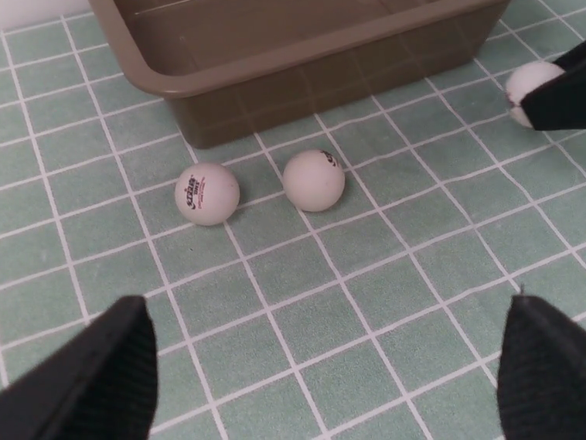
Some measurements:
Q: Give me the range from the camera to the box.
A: about 56.9 centimetres
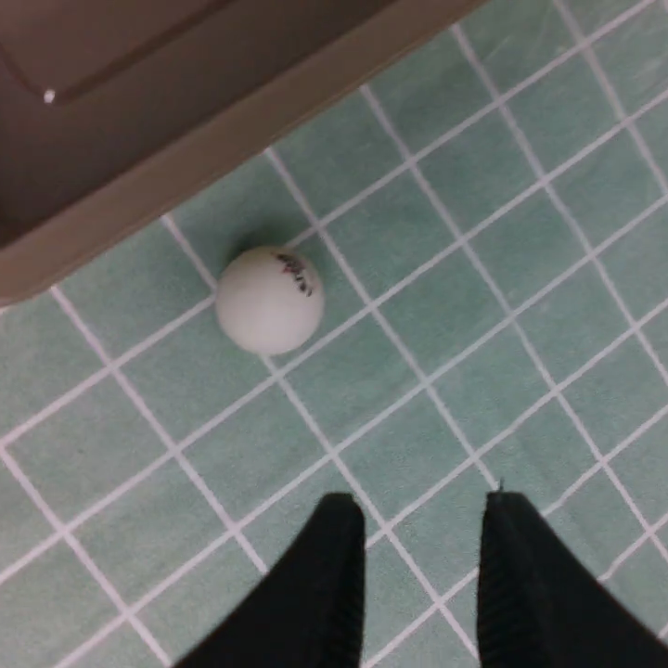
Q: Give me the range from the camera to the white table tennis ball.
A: about 28.7 centimetres
